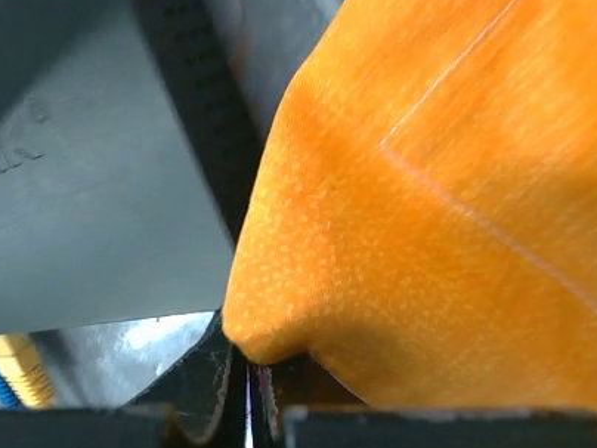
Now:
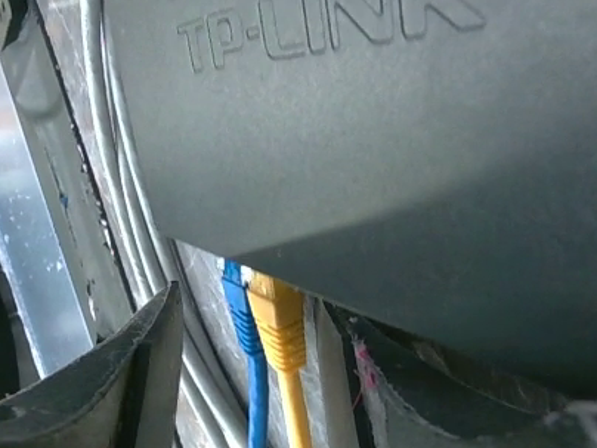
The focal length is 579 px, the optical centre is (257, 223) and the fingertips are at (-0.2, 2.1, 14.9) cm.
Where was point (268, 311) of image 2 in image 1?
[12, 365]
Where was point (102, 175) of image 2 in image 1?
out of view
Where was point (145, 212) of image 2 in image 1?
out of view
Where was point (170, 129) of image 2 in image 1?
out of view
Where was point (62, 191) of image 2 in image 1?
out of view
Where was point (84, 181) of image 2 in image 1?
out of view
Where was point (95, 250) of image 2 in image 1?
out of view
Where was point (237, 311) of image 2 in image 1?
out of view
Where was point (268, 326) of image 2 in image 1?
[16, 377]
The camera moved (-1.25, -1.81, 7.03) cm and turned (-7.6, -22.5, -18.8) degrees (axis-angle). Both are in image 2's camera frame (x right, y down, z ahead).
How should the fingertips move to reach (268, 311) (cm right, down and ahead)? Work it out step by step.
Match in image 1: (12, 365)
Lens distortion: small
Without the rotation = (12, 365) rotated by (7.6, 22.5, 18.8) degrees = (234, 235)
Parallax in y = 235 - 311 = -76 px
Pixels from centre = 235 - 223 = 12 px
Depth = (focal length * move down - pixels from centre * move ahead) / parallax = (579 * (-1.81) - 12 * 7.03) / (-76) = (-1047.99 - 84.36) / (-76) = -1132.35 / (-76) = 14.9 cm
Right of the camera = (x - centre x) * depth / focal length = (268 - 257) * 14.9 / 579 = 0.3 cm
Down from the camera = (y - centre y) * depth / focal length = (311 - 223) * 14.9 / 579 = 2.3 cm
From the fingertips = (right, down, depth) - fingertips = (0.3, 2.3, 14.9) - (-0.2, 2.1, 14.9) = (0.5, 0.2, 0.0) cm
Between the fingers? yes
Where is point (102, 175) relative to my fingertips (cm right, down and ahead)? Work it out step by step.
Match in image 1: out of view, so can't triangulate
Depth: about 29.4 cm
Right of the camera = (x - centre x) * depth / focal length = (102 - 257) * 29.4 / 579 = -7.9 cm
Down from the camera = (y - centre y) * depth / focal length = (175 - 223) * 29.4 / 579 = -2.4 cm
From the fingertips = (right, down, depth) - fingertips = (-7.9, -2.4, 29.4) - (-0.2, 2.1, 14.9) = (-7.7, -4.5, 14.5) cm
Between the fingers? no
